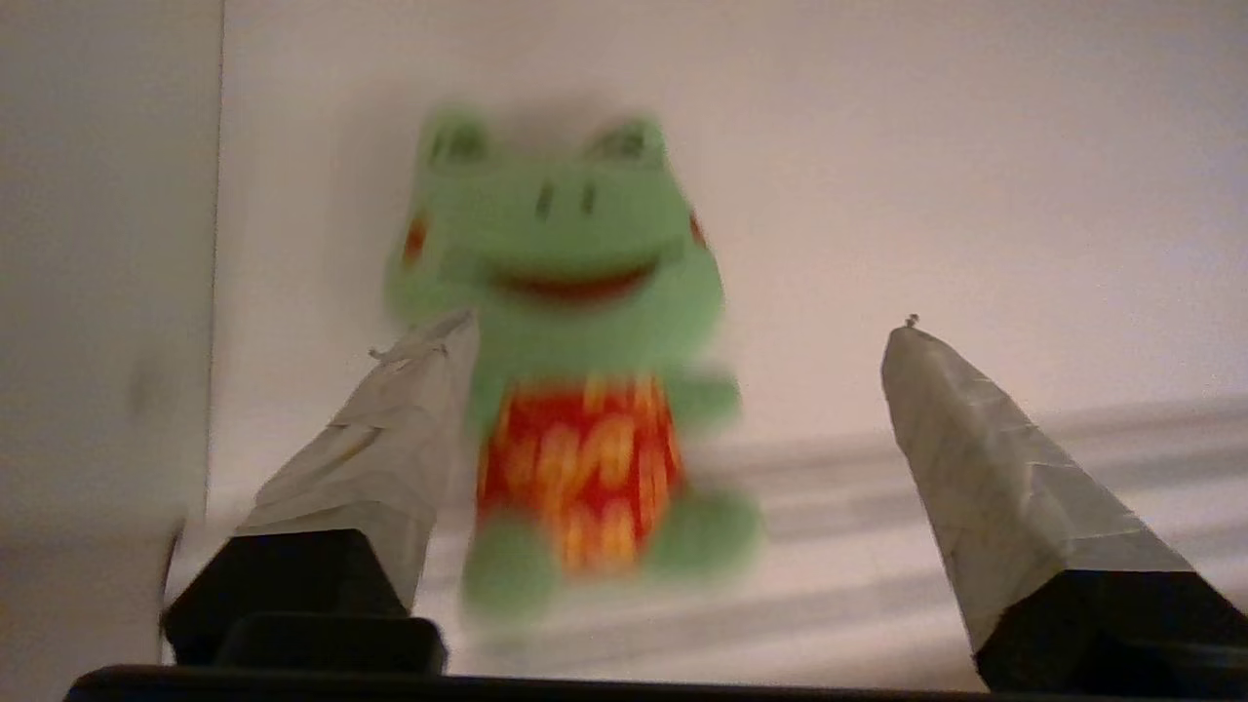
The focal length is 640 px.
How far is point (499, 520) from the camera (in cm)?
21.0
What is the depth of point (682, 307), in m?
0.230
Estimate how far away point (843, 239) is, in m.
0.329
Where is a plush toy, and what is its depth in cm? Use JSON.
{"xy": [552, 242], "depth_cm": 21.7}
